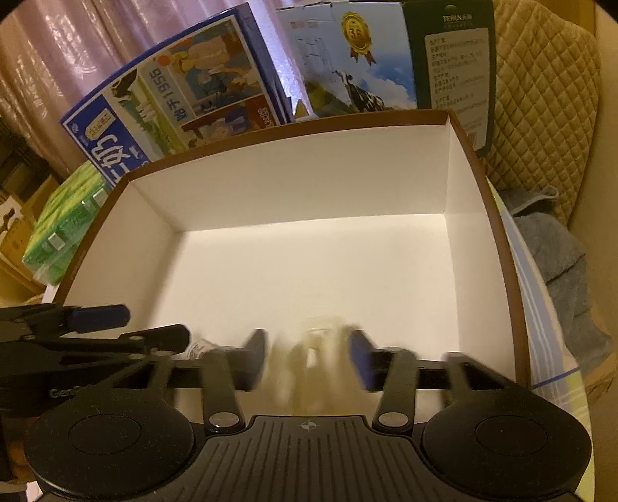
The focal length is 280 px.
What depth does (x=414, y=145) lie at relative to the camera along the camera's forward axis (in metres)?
0.20

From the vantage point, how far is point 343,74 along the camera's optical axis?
278 mm

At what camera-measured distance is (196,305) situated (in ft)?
0.95

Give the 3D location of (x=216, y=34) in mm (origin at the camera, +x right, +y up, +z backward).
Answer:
(-91, 230, -206)

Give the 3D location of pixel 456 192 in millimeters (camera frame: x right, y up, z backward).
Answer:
(117, 59, -202)

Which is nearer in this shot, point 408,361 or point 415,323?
point 408,361

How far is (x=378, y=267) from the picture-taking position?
0.26 meters

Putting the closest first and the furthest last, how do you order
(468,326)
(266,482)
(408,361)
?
(266,482), (408,361), (468,326)

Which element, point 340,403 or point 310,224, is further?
point 310,224

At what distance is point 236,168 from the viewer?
0.838ft

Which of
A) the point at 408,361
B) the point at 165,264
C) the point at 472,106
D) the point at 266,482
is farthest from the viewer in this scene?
the point at 165,264

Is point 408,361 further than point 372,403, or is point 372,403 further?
point 372,403

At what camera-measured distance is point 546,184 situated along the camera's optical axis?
437 mm

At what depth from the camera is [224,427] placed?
0.05m

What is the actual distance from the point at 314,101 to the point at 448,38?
11.17 inches

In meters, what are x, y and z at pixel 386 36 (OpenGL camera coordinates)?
(0.064, 0.188, -0.174)

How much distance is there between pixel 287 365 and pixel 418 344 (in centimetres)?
10.6

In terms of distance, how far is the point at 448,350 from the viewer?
19.8 cm

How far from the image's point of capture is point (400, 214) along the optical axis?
0.28 m

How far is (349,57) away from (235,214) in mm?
214

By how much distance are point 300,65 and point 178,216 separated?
0.29 meters

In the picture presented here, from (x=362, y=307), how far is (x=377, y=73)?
0.22 m

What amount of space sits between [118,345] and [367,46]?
295 millimetres
